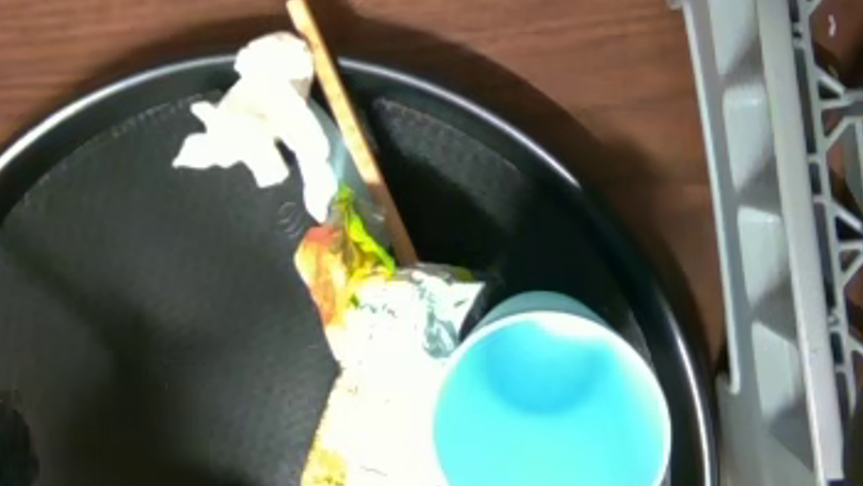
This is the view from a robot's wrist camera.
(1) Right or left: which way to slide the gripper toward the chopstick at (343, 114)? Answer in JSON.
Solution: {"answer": "left"}
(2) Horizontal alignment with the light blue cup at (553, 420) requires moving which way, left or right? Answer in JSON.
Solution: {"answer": "right"}
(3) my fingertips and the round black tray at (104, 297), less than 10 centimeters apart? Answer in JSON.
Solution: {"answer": false}
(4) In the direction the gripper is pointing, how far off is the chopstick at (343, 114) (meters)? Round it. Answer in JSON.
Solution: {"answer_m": 0.22}
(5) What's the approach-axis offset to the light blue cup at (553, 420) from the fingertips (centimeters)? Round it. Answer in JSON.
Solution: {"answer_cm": 17}
